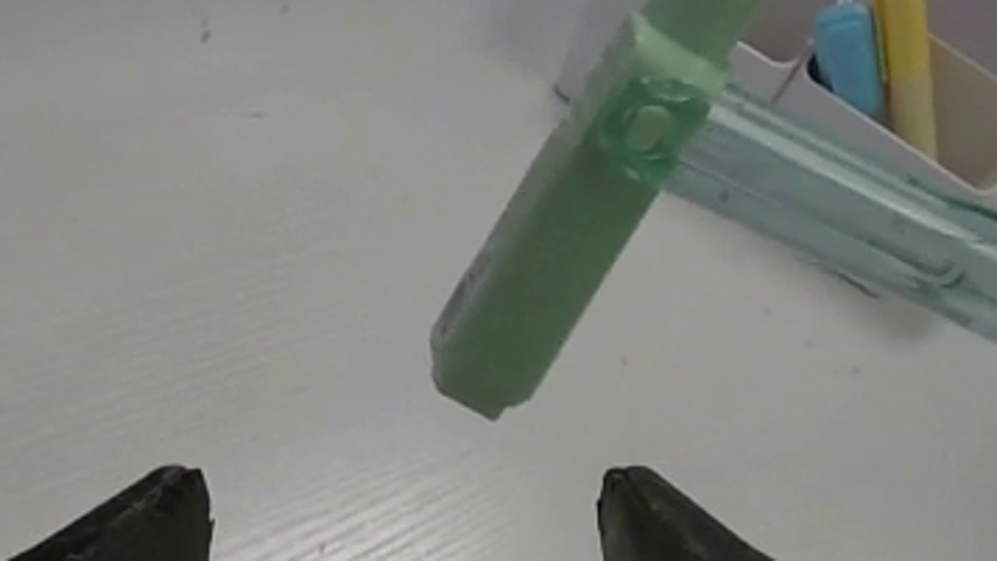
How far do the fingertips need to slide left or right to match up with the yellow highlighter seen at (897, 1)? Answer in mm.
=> 182 right
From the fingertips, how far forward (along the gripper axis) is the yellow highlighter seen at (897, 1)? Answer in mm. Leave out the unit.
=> 290
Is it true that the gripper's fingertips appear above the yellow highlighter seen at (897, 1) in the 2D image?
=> no
